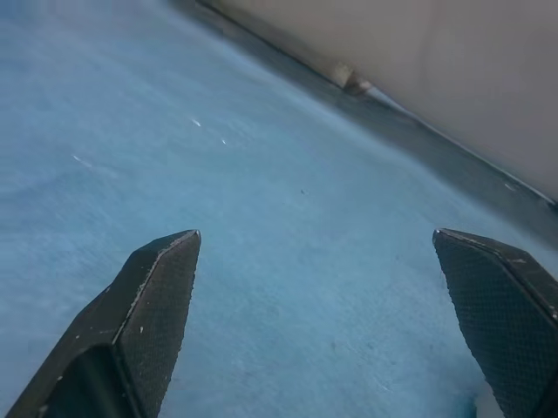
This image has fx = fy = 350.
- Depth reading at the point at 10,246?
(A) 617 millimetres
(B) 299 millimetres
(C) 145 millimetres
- (C) 145 millimetres
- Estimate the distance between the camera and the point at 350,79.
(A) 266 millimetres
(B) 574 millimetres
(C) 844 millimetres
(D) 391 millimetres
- (B) 574 millimetres
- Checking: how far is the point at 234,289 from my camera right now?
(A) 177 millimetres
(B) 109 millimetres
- (A) 177 millimetres
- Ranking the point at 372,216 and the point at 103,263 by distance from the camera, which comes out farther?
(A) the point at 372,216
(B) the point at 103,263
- (A) the point at 372,216
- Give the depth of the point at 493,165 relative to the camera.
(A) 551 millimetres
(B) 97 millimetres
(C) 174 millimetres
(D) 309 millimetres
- (A) 551 millimetres
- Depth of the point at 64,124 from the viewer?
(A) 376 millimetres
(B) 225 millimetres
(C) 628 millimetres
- (B) 225 millimetres
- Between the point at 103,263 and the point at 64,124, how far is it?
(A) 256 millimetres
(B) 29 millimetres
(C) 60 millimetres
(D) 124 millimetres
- (D) 124 millimetres
